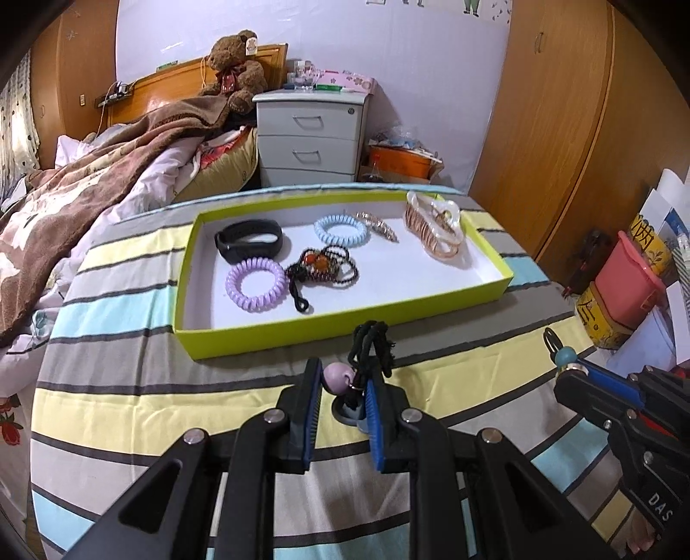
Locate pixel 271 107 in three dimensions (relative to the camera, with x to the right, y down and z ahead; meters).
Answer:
(-0.253, -0.680, 0.754)

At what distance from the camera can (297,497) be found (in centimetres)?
11.6

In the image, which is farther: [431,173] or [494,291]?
[431,173]

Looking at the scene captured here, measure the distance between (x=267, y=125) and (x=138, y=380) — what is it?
3.174 feet

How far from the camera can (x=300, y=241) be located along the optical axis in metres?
0.257

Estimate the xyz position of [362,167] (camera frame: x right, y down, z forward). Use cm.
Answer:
(9.3, -56.4, 106.3)

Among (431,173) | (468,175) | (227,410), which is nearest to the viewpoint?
(227,410)

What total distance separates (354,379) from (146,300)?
0.664ft

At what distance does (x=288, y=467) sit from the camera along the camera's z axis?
0.213 feet

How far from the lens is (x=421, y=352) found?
18.7 cm

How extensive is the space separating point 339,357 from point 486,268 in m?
0.178

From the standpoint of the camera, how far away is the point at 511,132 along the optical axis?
29.74 inches

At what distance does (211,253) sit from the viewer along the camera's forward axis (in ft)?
0.777

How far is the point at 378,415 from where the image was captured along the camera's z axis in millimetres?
82

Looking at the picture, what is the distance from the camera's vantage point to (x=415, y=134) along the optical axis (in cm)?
113.9

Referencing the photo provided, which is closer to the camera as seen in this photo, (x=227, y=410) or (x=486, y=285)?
(x=227, y=410)

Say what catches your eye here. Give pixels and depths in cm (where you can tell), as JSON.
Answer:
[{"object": "grey three-drawer nightstand", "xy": [311, 135], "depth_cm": 83.3}, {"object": "rumpled brown blanket", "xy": [86, 181]}, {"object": "brown plush teddy bear", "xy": [233, 69]}]

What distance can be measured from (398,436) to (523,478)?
0.140 ft
